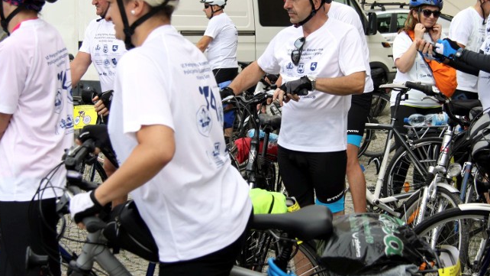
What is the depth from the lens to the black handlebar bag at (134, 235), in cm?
271.9
